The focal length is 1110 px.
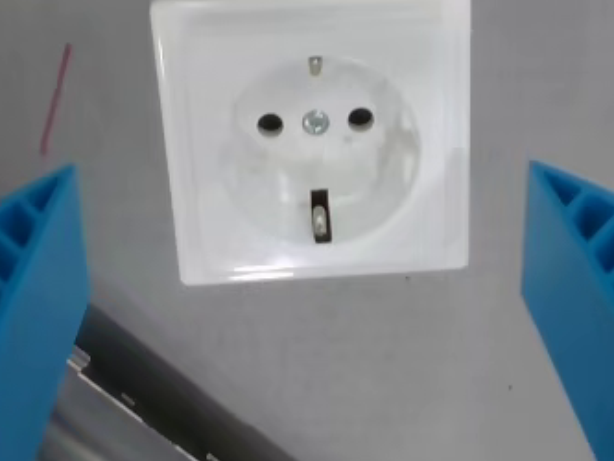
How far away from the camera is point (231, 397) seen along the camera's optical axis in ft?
0.994

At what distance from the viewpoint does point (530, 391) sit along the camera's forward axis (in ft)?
0.997

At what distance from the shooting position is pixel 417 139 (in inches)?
8.69

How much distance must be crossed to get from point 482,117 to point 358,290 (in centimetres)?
5.6

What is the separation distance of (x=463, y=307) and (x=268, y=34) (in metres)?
0.112

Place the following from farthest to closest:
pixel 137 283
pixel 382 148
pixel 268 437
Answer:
pixel 268 437, pixel 137 283, pixel 382 148

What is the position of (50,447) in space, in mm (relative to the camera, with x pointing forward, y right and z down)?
(284, -65, 55)

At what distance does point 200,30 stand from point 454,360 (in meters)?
0.131

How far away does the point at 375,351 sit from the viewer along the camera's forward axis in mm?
298

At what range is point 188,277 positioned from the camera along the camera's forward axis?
0.764 ft

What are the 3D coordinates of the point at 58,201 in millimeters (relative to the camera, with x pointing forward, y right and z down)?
(139, -31, -4)

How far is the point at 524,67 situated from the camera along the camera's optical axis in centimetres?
26.3

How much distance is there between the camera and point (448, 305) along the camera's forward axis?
0.957 ft

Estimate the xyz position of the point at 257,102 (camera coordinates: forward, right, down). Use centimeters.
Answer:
(22.6, -1.0, -2.6)

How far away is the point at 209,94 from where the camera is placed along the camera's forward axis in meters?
0.215

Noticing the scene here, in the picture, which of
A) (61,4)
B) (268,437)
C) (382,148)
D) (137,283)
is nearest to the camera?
(382,148)

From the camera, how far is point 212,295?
11.38 inches

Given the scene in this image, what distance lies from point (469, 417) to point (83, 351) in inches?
4.16

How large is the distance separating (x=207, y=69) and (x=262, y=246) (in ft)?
0.127

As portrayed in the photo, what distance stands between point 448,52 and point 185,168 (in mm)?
57

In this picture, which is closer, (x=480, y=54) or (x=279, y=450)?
(x=480, y=54)

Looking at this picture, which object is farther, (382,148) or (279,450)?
(279,450)
